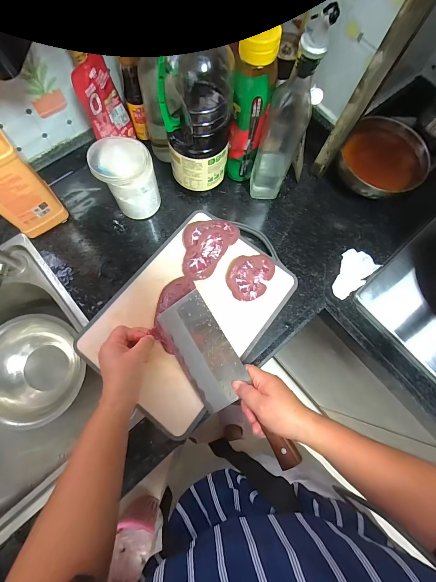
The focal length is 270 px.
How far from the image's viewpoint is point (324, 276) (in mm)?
518

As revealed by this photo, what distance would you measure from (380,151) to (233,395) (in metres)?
0.546

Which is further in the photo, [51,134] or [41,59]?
[51,134]

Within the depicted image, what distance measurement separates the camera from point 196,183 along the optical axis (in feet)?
1.650

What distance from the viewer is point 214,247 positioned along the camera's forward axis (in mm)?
481

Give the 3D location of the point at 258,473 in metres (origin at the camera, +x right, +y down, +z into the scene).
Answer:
(0.051, 0.229, 0.346)

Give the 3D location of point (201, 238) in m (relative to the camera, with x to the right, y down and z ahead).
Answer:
(-0.030, -0.094, 0.485)

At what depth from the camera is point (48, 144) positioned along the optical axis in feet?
1.609

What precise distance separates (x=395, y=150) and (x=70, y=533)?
2.480ft

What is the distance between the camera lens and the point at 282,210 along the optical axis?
0.556m

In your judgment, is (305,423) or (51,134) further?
(51,134)

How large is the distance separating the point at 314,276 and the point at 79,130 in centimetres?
52.3

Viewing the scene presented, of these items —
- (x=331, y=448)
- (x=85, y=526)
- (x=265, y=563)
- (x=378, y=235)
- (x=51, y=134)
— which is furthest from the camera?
(x=378, y=235)

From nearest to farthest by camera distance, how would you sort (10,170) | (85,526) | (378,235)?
(85,526)
(10,170)
(378,235)

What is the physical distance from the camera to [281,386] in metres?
0.364

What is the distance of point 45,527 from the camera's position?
0.253 metres

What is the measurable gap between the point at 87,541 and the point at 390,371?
1.590ft

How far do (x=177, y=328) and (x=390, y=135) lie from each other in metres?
0.553

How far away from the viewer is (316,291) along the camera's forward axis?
0.510 metres

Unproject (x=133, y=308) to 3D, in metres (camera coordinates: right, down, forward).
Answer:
(-0.146, 0.030, 0.468)

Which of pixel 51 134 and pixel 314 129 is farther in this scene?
pixel 314 129

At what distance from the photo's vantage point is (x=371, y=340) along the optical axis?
19.37 inches

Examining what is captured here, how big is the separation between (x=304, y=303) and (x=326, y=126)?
0.370 metres
